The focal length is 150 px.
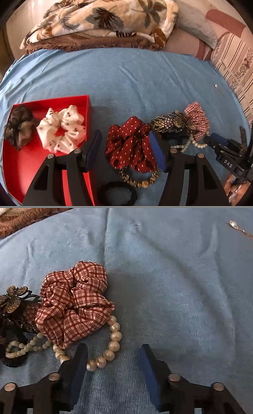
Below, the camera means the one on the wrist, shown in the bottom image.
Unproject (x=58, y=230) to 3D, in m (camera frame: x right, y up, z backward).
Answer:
(-0.144, 0.173, -0.274)

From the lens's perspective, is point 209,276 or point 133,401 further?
point 209,276

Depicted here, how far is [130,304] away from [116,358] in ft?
0.182

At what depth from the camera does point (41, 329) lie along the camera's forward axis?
0.369 feet

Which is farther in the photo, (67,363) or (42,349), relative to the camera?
(42,349)

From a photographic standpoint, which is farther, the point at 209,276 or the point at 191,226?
the point at 191,226

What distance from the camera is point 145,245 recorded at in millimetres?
197

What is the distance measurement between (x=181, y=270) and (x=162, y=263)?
0.082 ft

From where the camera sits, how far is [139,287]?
0.533 ft

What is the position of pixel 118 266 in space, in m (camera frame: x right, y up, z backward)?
(-0.010, 0.055, -0.184)

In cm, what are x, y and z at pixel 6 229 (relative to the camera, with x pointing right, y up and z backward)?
(-41.9, 29.0, -35.8)

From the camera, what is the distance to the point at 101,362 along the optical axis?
0.123m

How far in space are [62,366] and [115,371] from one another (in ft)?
0.162

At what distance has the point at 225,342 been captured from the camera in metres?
0.116

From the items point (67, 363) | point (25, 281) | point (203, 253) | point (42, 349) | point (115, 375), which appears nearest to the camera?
point (67, 363)

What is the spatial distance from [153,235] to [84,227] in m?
0.138

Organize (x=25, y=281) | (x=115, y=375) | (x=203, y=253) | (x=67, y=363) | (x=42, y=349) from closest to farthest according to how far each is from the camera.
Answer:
(x=67, y=363), (x=115, y=375), (x=42, y=349), (x=203, y=253), (x=25, y=281)

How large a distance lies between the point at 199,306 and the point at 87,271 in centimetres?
11.7

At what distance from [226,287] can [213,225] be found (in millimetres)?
142

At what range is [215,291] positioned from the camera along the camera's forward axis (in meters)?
0.143

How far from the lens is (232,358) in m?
0.107

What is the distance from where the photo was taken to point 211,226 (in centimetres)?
20.4

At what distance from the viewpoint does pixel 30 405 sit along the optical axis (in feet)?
0.189
